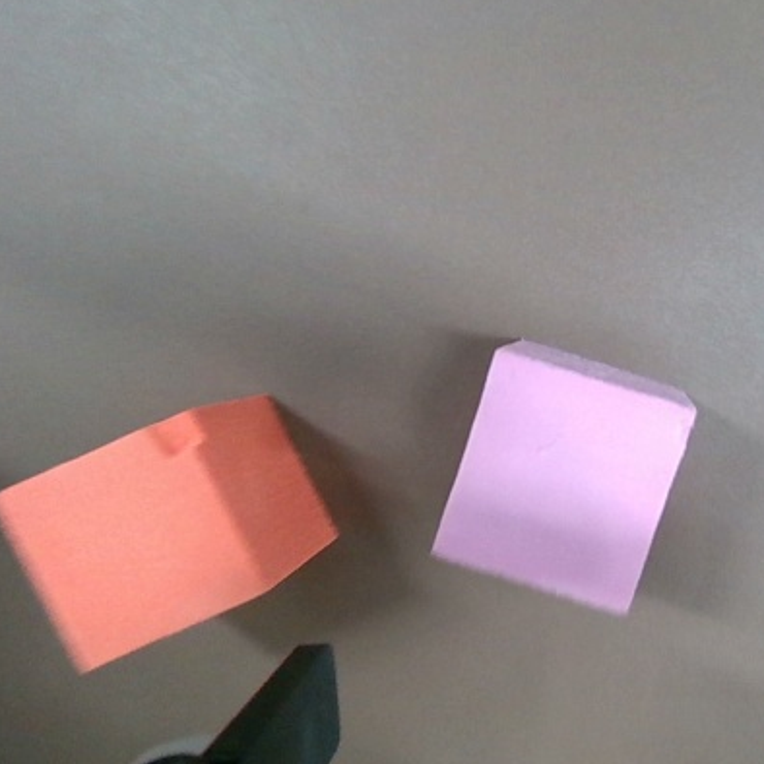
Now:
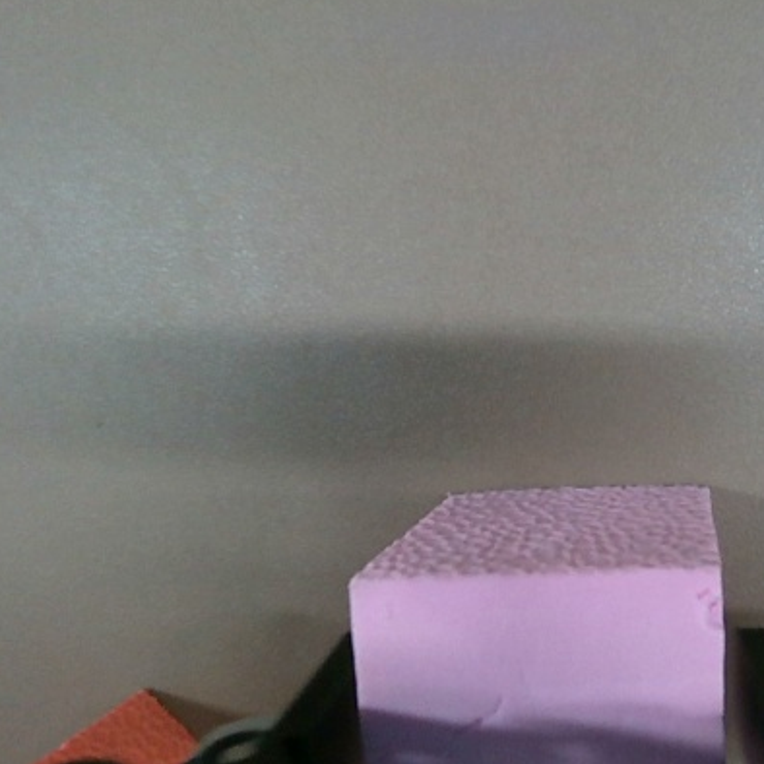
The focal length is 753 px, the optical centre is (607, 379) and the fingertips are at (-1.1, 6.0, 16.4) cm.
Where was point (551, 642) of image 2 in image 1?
[594, 419]
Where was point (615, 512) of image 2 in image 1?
[633, 380]
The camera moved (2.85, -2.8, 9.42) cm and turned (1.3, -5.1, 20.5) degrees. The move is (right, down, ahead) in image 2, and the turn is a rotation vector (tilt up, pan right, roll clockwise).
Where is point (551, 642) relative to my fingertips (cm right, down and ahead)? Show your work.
Same point in image 1: (594, 419)
Lens distortion: small
Corrected for the turn = (594, 419) rotated by (-1.3, 5.1, -20.5) degrees = (678, 426)
Disparity in y = 426 - 642 = -216 px
Pixels from centre = 426 - 379 = 47 px
Depth = (focal length * move down - pixels from centre * move ahead) / disparity = (753 * (-2.8) - 47 * 9.42) / (-216) = (-2108.4 - 442.74) / (-216) = -2551.14 / (-216) = 11.8 cm
Right of the camera = (x - centre x) * depth / focal length = (551 - 607) * 11.8 / 753 = -0.9 cm
Down from the camera = (y - centre y) * depth / focal length = (642 - 379) * 11.8 / 753 = 4.1 cm
From the fingertips = (right, down, depth) - fingertips = (-0.9, 4.1, 11.8) - (-1.1, 6.0, 16.4) = (0.2, -1.9, -4.6) cm
Between the fingers? no
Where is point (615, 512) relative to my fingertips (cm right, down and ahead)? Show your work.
Same point in image 1: (633, 380)
Lens distortion: small
Corrected for the turn = (633, 380) rotated by (-1.3, 5.1, -20.5) degrees = (701, 376)
Disparity in y = 376 - 512 = -136 px
Pixels from centre = 376 - 379 = -3 px
Depth = (focal length * move down - pixels from centre * move ahead) / disparity = (753 * (-2.8) - (-3) * 9.42) / (-136) = (-2108.4 - (-28.26)) / (-136) = -2080.14 / (-136) = 15.3 cm
Right of the camera = (x - centre x) * depth / focal length = (615 - 607) * 15.3 / 753 = 0.2 cm
Down from the camera = (y - centre y) * depth / focal length = (512 - 379) * 15.3 / 753 = 2.7 cm
From the fingertips = (right, down, depth) - fingertips = (0.2, 2.7, 15.3) - (-1.1, 6.0, 16.4) = (1.3, -3.3, -1.1) cm
Between the fingers? no
